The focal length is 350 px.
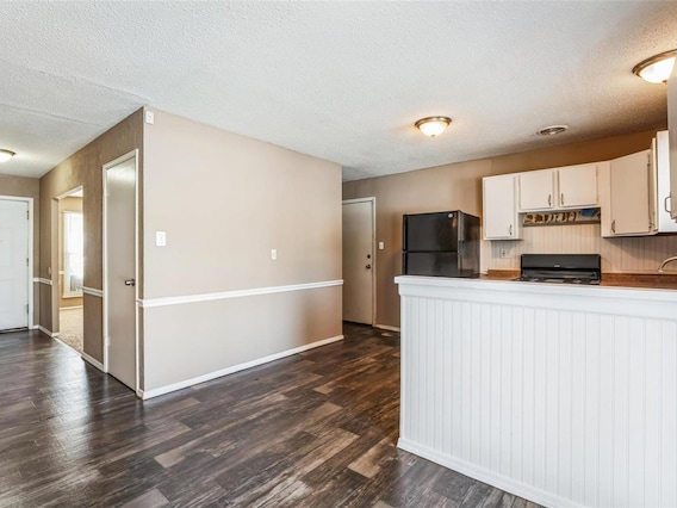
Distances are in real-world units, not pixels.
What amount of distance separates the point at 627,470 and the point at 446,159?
148 inches

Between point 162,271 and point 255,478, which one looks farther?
point 162,271

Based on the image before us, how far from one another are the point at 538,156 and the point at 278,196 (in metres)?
3.08

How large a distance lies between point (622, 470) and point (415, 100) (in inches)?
101

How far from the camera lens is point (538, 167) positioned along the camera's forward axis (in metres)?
4.22

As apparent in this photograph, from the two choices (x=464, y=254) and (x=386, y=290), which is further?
(x=386, y=290)

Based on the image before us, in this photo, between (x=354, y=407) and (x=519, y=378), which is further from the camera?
(x=354, y=407)

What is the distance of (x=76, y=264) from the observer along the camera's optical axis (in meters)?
7.11

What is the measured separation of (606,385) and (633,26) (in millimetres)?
1869

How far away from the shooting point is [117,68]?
7.28 feet

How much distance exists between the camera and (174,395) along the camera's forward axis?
2937mm

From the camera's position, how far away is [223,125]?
129 inches

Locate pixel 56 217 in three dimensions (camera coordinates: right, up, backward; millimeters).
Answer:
(-4198, 539, -5049)

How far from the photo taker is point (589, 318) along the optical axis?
1.66m

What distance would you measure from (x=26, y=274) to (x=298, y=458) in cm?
573

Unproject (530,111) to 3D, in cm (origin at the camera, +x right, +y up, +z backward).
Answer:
(164, 122, -308)

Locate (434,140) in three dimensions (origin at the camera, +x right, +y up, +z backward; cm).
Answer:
(103, 123, -385)

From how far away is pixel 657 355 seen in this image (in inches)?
59.5

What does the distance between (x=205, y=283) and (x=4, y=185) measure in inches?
174

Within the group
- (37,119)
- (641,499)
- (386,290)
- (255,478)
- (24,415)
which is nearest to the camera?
(641,499)

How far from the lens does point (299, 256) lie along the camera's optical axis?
429cm

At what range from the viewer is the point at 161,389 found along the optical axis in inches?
116

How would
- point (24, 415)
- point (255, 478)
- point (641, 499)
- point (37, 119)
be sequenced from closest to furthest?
point (641, 499)
point (255, 478)
point (24, 415)
point (37, 119)
